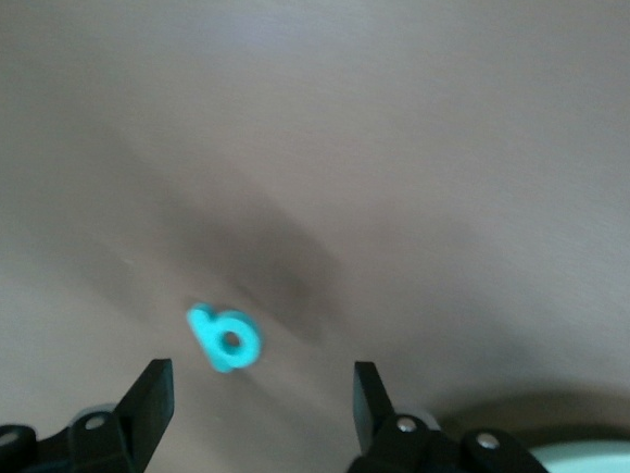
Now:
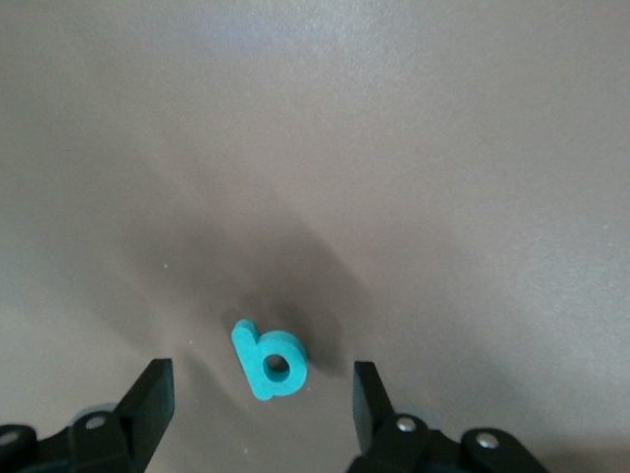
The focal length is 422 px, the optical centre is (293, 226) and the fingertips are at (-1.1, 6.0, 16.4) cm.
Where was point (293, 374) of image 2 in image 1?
[249, 348]
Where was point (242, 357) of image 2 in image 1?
[198, 335]
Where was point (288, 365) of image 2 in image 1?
[243, 340]
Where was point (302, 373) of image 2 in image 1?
[257, 347]
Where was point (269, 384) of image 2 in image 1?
[226, 357]
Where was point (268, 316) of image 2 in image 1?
[227, 297]
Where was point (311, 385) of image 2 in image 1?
[268, 357]
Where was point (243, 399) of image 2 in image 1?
[202, 371]
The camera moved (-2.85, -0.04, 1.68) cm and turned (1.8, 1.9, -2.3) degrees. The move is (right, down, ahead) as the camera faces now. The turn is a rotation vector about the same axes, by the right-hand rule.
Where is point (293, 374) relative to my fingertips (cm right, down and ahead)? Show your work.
Same point in image 1: (249, 348)
Lens distortion: small
Corrected for the turn = (249, 348) rotated by (-1.8, -1.9, 2.3) degrees = (229, 361)
Shift in x = 229 - 293 = -64 px
Pixels from centre = 229 - 293 = -64 px
Depth = (focal length * move right - pixels from centre * move ahead) / shift = (422 * (-2.85) - (-64) * 1.68) / (-64) = (-1202.7 - (-107.52)) / (-64) = -1095.18 / (-64) = 17.1 cm
Right of the camera = (x - centre x) * depth / focal length = (293 - 293) * 17.1 / 422 = 0.0 cm
Down from the camera = (y - centre y) * depth / focal length = (374 - 226) * 17.1 / 422 = 6.0 cm
Offset = (right, down, depth) - fingertips = (0.0, 6.0, 17.1) - (-1.1, 6.0, 16.4) = (1.1, 0.0, 0.7) cm
Would the fingertips close on that exact spot? maybe
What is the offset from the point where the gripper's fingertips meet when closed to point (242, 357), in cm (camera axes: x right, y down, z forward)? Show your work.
Same point in image 1: (198, 335)
Lens distortion: small
Corrected for the turn = (198, 335) rotated by (-1.8, -1.9, 2.3) degrees = (178, 346)
Shift in x = 178 - 242 = -64 px
Pixels from centre = 178 - 293 = -115 px
Depth = (focal length * move right - pixels from centre * move ahead) / shift = (422 * (-2.85) - (-115) * 1.68) / (-64) = (-1202.7 - (-193.2)) / (-64) = -1009.5 / (-64) = 15.8 cm
Right of the camera = (x - centre x) * depth / focal length = (242 - 293) * 15.8 / 422 = -1.9 cm
Down from the camera = (y - centre y) * depth / focal length = (357 - 226) * 15.8 / 422 = 4.9 cm
Offset = (right, down, depth) - fingertips = (-1.9, 4.9, 15.8) - (-1.1, 6.0, 16.4) = (-0.8, -1.1, -0.6) cm
Would the fingertips close on that exact spot? maybe
